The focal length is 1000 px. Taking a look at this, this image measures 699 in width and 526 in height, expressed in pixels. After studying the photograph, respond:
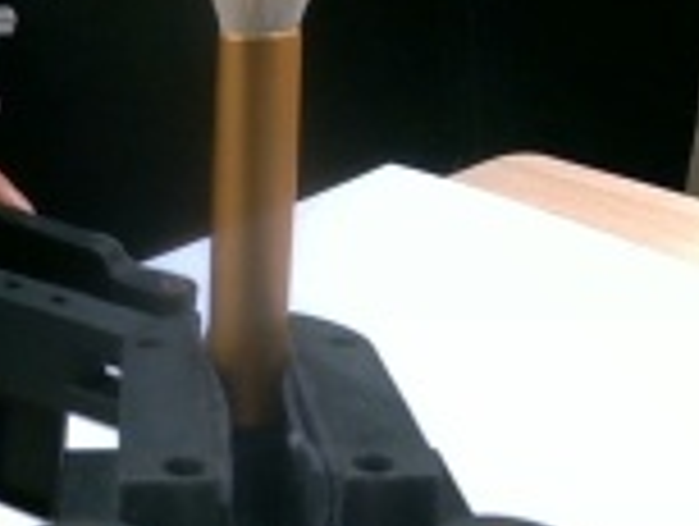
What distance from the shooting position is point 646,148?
1.43m

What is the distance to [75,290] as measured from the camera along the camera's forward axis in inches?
7.67

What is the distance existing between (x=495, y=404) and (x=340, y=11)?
1161 millimetres

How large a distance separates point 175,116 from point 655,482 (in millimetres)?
1061

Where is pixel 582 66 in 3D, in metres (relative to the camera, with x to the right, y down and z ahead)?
(0.306, -0.265, 1.466)

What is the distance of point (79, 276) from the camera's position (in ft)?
0.64

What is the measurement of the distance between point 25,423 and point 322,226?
0.40m

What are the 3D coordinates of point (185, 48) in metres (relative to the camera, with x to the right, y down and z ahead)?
(-0.219, -0.281, 1.309)

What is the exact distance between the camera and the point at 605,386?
41.0cm

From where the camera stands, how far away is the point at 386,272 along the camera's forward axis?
52.1 centimetres

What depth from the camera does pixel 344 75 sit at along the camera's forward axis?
1528 mm

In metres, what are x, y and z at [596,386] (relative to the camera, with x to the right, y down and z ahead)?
(0.093, 0.049, 0.410)

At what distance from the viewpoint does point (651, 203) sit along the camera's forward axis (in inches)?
23.93

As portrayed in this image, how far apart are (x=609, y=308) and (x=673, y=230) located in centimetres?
12.9

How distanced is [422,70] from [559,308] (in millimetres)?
1199

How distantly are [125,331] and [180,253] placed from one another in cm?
41.7

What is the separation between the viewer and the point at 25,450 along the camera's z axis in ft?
0.62

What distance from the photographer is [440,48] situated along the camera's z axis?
5.330 ft
